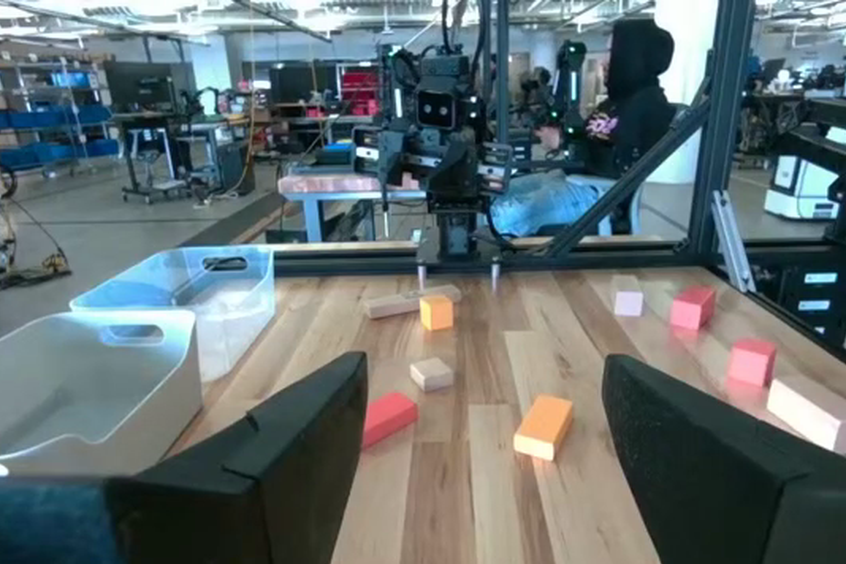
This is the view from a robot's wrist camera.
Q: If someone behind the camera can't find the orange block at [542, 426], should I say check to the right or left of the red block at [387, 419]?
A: Right.
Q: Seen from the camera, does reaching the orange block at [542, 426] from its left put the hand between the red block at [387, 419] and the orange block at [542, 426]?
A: Yes.
